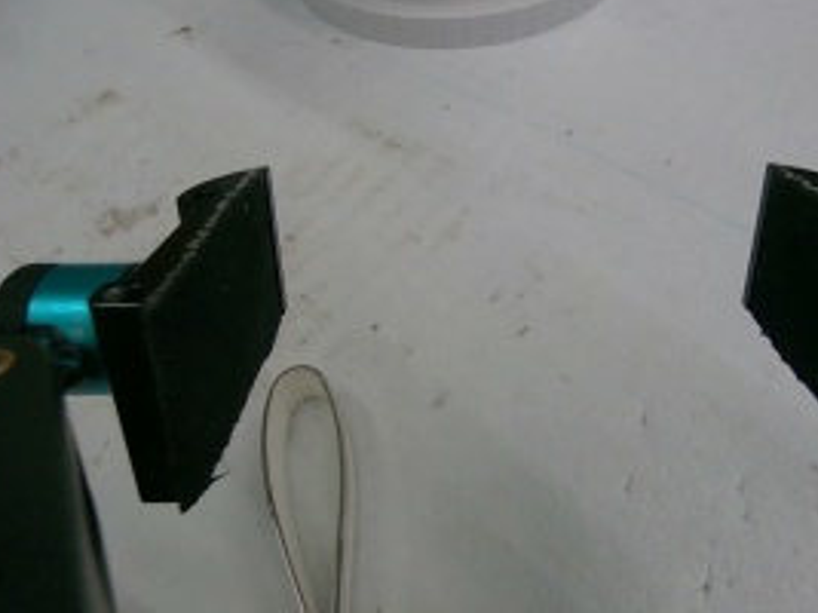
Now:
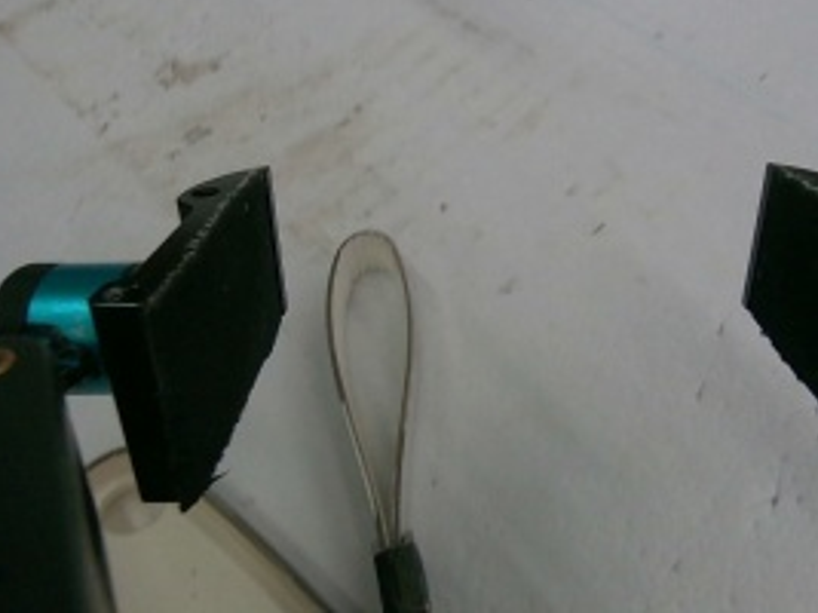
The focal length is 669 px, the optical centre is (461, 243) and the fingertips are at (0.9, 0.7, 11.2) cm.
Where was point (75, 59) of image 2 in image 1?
[19, 217]
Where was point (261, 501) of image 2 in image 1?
out of view
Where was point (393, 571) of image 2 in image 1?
out of view
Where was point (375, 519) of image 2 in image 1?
out of view
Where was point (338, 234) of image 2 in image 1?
[275, 367]
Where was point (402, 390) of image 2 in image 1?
[338, 508]
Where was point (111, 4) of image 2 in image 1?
[53, 159]
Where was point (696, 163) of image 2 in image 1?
[611, 256]
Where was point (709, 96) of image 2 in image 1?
[618, 188]
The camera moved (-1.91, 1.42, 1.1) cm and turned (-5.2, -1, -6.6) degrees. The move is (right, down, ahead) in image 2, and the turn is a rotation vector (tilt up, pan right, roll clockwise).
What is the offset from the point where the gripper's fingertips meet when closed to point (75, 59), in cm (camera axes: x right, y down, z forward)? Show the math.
In image 1: (19, 217)
Lens distortion: small
Without the rotation = (19, 217) rotated by (5.2, 1, 6.6) degrees = (40, 106)
Disparity in y = 106 − 59 = 47 px
Pixels from centre = 106 − 243 = -137 px
Depth = (focal length × move down − pixels from centre × move ahead) / disparity = (669 × 1.42 − (-137) × 1.1) / 47 = (949.98 − (-150.7)) / 47 = 1100.68 / 47 = 23.4 cm
Right of the camera ≈ -13.7 cm
Down from the camera ≈ -6.5 cm
From the fingertips = (right, down, depth) − fingertips = (-13.7, -6.5, 23.4) − (0.9, 0.7, 11.2) = (-14.6, -7.2, 12.2) cm
Between the fingers? no
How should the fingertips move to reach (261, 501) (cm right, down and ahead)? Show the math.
In image 1: out of view, so can't triangulate
Estimated depth ≈ 14.8 cm
Right of the camera = (x − centre x) × depth / focal length = (261 − 461) × 14.8 / 669 = -4.4 cm
Down from the camera = (y − centre y) × depth / focal length = (501 − 243) × 14.8 / 669 = 5.7 cm
From the fingertips = (right, down, depth) − fingertips = (-4.4, 5.7, 14.8) − (0.9, 0.7, 11.2) = (-5.3, 5.0, 3.6) cm
Between the fingers? no
